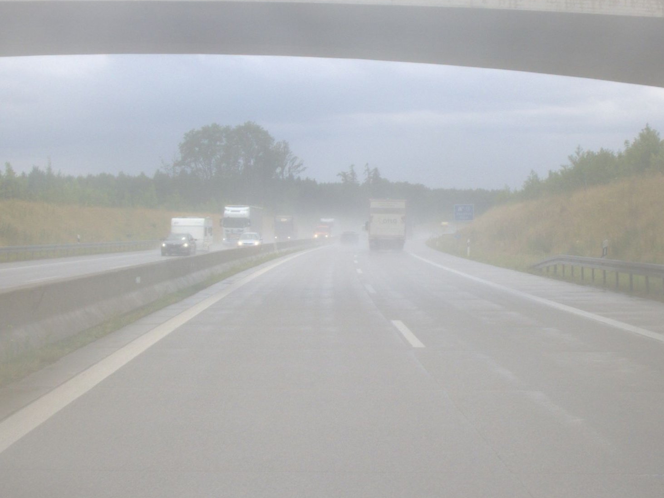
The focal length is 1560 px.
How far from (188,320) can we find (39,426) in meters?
13.8

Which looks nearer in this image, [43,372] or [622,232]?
[43,372]

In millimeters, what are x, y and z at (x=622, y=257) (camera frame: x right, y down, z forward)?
(8334, 237, 44658)

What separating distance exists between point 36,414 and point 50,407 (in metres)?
0.42

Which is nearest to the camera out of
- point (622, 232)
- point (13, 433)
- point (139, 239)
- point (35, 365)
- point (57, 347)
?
point (13, 433)

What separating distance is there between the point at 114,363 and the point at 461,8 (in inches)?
838

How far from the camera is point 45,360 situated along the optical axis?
1649cm

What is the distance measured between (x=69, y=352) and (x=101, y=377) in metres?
2.21

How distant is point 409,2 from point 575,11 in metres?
3.86

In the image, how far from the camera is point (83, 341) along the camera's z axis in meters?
20.3

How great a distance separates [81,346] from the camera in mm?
19593

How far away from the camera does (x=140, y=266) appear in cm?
3003

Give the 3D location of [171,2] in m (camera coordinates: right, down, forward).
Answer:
(-3.77, -5.75, 36.43)

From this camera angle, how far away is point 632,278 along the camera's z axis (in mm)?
45053

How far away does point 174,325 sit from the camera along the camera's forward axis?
24.1 m

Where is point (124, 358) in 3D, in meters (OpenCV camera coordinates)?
(-2.42, 1.27, 18.08)

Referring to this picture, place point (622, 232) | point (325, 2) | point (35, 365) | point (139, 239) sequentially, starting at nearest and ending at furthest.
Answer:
1. point (35, 365)
2. point (139, 239)
3. point (325, 2)
4. point (622, 232)

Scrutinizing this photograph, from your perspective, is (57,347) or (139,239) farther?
(139,239)

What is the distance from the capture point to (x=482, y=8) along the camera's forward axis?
119ft

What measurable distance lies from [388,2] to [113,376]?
21747 millimetres

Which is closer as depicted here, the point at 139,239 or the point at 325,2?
the point at 139,239

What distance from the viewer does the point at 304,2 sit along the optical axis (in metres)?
36.2

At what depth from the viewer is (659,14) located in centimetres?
3626
